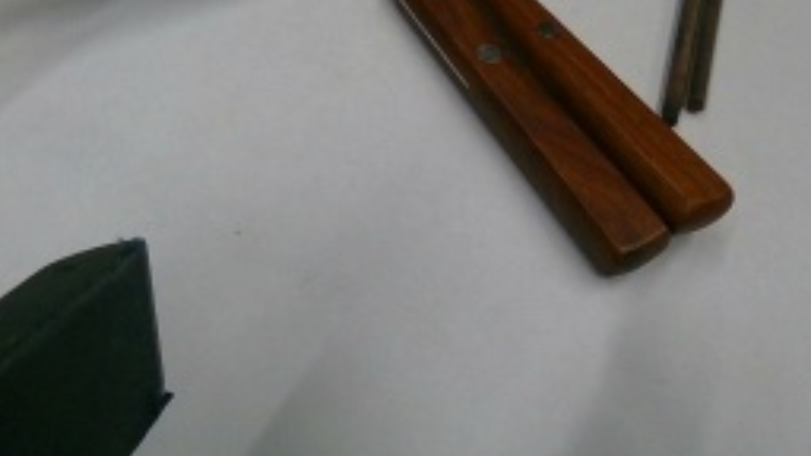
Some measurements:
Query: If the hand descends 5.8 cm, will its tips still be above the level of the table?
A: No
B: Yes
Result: A: No
